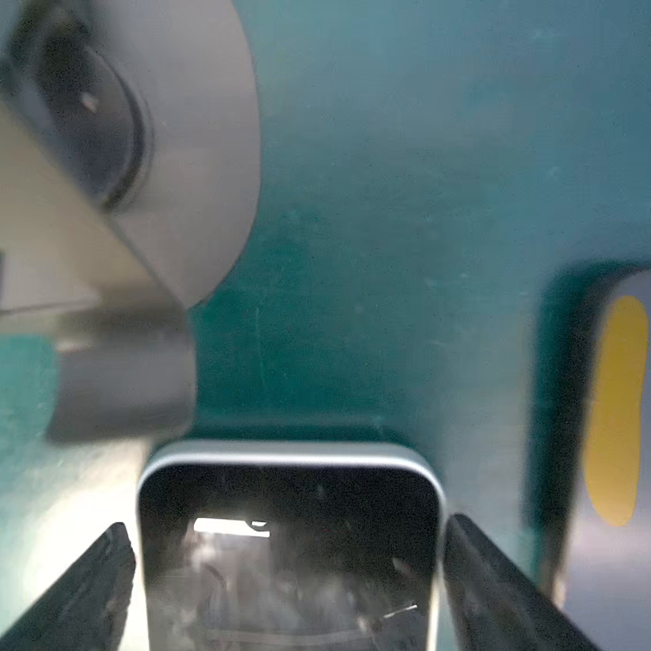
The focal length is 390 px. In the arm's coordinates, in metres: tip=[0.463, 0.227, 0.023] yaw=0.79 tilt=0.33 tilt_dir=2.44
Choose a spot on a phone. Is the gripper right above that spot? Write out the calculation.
Phone: pixel (290, 598)
Going straight down, the gripper lands at: (276, 540)
Gap right in the picture: about 0.003 m
Gap up in the picture: about -0.015 m
Picture right, in the arm's axes = (cos(yaw), sin(yaw)) = (cos(0.79), sin(0.79)) = (0.704, 0.710)
Picture up, in the arm's axes = (-sin(yaw), cos(yaw)) = (-0.710, 0.704)
Move = gap right * picture right + gap up * picture up = 0.003 * (0.704, 0.710) + (-0.015) * (-0.710, 0.704) = (0.013, -0.008) m
Target = tip + move = (0.463, 0.227) + (0.013, -0.008) = (0.476, 0.219) m
Distance to move = sqrt(0.013^2 + (-0.008)^2) = 0.015 m
Lined up (within 0.02 m)? 0.015 < 0.02, so yes
